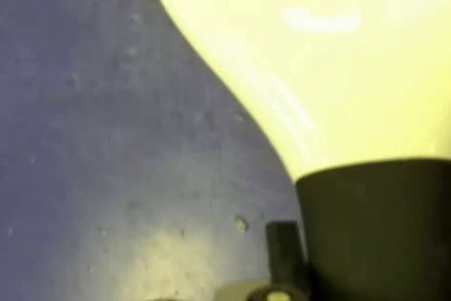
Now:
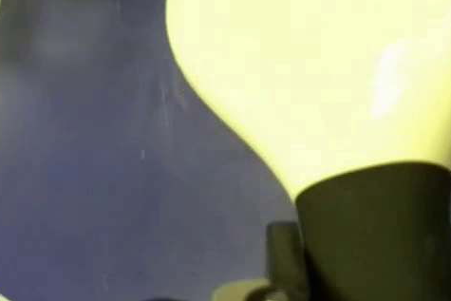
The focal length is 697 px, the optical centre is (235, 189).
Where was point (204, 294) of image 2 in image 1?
[53, 278]
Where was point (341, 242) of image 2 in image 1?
moved
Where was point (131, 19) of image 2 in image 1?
out of view
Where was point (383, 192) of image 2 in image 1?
moved
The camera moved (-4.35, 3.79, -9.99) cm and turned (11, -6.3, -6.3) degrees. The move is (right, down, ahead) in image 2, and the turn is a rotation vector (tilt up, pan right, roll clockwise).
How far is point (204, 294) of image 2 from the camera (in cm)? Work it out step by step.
Same point in image 1: (53, 278)
Lens distortion: small
With the camera's turn undone = (53, 278) rotated by (-11, 6.3, 6.3) degrees = (111, 398)
Disparity in y = 398 - 294 = 104 px
Pixels from centre = 398 - 189 = 209 px
Depth = (focal length * move down - pixels from centre * move ahead) / disparity = (697 * 3.79 - 209 * (-9.99)) / 104 = (2641.63 - (-2087.91)) / 104 = 4729.54 / 104 = 45.5 cm
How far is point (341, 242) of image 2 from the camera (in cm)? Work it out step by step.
Same point in image 1: it moved, so can't triangulate
Depth: about 13.7 cm
